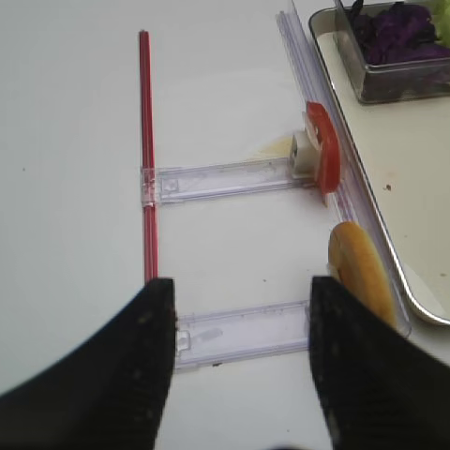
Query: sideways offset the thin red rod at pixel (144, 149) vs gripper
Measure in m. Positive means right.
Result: -0.087
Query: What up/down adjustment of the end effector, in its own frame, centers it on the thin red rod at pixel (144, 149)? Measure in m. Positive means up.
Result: -0.041
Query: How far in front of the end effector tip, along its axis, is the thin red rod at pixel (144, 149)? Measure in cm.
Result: 32.0
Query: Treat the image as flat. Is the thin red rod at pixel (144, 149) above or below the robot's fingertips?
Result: above
